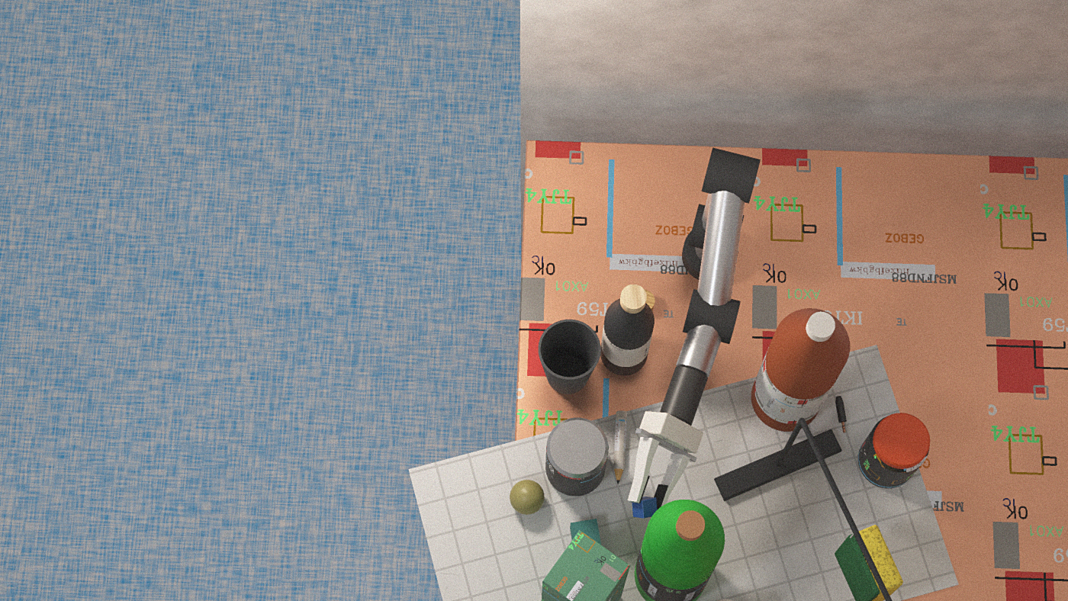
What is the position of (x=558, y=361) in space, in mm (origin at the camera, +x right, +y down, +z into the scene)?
(31, 76, 2496)

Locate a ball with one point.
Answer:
(526, 496)

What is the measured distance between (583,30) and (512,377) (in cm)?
104.1

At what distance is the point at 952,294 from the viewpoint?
8.303 ft

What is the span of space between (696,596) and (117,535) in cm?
127.5

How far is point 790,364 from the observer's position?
7.363ft

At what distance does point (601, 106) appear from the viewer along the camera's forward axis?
265.3 cm

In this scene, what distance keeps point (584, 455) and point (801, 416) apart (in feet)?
0.893

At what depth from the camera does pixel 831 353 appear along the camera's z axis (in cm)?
222.5

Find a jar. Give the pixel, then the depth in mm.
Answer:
[894,450], 2348 mm

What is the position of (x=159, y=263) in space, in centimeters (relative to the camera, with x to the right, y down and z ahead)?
(-64.5, -6.4, 341.9)

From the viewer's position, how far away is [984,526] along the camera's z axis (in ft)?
8.001

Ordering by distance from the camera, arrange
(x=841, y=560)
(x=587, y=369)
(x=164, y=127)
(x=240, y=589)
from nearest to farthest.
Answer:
(x=841, y=560) < (x=587, y=369) < (x=240, y=589) < (x=164, y=127)

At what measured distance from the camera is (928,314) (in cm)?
252.2

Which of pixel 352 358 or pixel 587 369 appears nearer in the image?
pixel 587 369

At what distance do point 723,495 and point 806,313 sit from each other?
301 millimetres

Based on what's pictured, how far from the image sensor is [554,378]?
7.883 ft

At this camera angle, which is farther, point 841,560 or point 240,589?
point 240,589

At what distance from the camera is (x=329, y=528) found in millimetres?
3279
